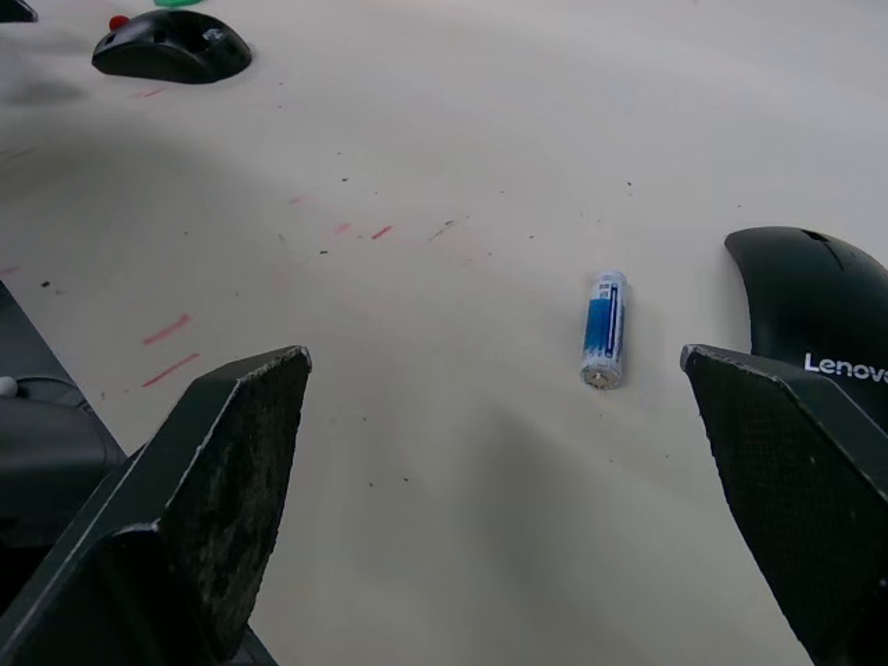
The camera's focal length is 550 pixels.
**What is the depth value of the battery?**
Approx. 18.6 cm.

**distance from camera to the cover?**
Approx. 17.9 cm.

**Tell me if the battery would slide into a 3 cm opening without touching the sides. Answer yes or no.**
Yes.

